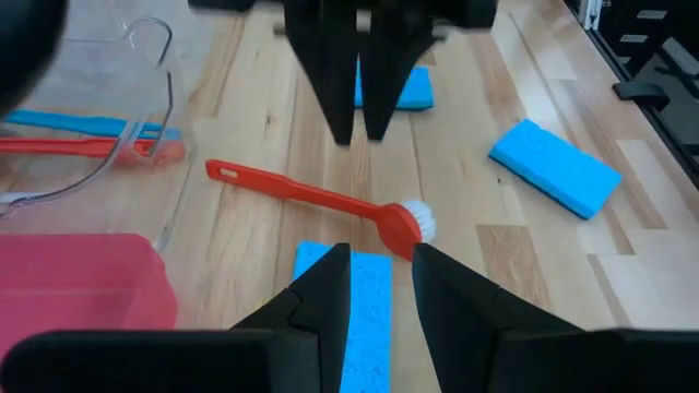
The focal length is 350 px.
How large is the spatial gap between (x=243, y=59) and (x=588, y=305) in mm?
409

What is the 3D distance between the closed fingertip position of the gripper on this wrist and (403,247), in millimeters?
155

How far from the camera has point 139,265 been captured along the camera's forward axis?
24.8 centimetres

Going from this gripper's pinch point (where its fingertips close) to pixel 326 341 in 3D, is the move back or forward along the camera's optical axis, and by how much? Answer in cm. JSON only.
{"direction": "back", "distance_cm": 4.6}

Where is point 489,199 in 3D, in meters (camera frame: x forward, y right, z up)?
(0.310, 0.121, 0.000)

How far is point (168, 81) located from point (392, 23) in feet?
0.543

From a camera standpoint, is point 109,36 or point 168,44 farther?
point 109,36

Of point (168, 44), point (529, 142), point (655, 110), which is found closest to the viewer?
point (168, 44)

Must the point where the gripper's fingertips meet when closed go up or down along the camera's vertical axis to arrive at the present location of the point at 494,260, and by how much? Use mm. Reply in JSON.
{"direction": "down", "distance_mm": 29}

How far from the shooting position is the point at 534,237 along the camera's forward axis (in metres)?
0.290

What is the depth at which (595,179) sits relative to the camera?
30.9 centimetres

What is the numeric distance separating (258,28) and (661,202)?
0.471m

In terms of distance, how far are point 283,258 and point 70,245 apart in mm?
134

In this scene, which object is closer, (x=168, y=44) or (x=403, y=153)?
(x=168, y=44)

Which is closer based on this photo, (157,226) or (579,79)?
(157,226)

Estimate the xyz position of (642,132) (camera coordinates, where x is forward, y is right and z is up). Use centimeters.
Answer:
(37.3, 31.0, 7.1)

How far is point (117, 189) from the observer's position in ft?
0.961

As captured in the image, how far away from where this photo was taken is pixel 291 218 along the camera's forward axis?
11.28 inches

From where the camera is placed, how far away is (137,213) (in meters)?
0.281

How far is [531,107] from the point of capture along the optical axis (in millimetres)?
384

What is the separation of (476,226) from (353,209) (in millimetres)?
104

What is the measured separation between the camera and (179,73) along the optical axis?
1.253ft

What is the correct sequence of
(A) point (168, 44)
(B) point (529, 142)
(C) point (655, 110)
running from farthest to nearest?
(C) point (655, 110)
(B) point (529, 142)
(A) point (168, 44)

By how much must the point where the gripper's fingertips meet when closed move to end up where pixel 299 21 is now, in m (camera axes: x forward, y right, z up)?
(0.080, -0.038, 0.115)

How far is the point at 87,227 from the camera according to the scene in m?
0.270

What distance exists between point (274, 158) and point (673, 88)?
244.1 cm

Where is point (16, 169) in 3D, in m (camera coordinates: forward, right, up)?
(0.297, -0.284, 0.025)
